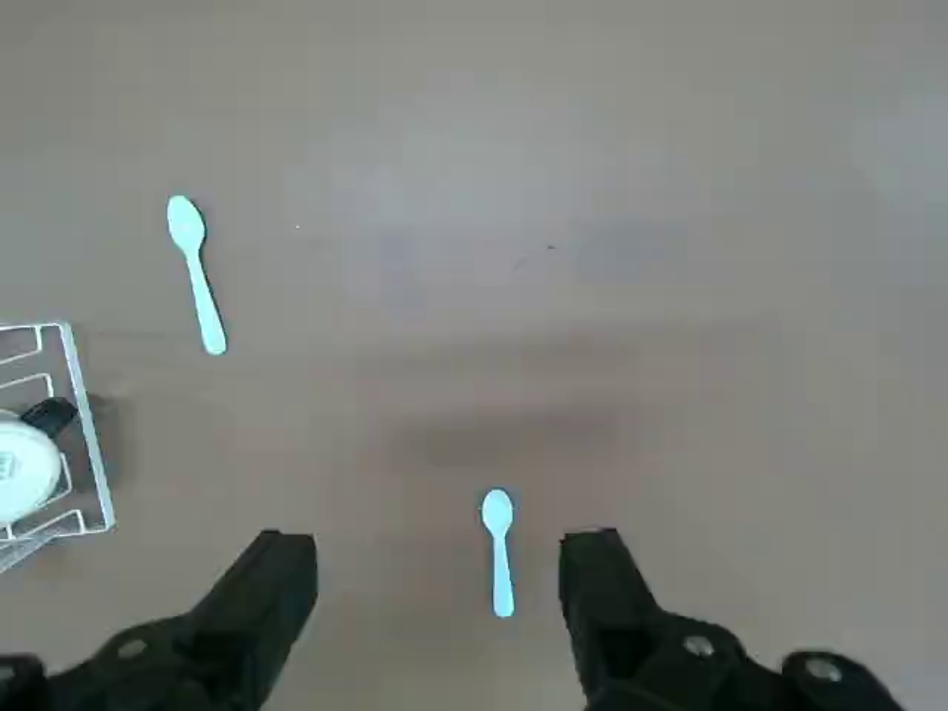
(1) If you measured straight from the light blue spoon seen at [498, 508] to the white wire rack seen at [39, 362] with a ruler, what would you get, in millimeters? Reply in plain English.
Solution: About 504 mm.
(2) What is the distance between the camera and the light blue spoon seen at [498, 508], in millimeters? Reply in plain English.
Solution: Roughly 626 mm.
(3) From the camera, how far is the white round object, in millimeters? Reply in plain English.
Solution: Somewhere near 488 mm.
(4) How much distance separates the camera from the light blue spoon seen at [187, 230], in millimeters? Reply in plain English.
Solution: Maybe 562 mm.
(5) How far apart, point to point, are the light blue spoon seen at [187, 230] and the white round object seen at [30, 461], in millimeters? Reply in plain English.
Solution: roughly 248 mm
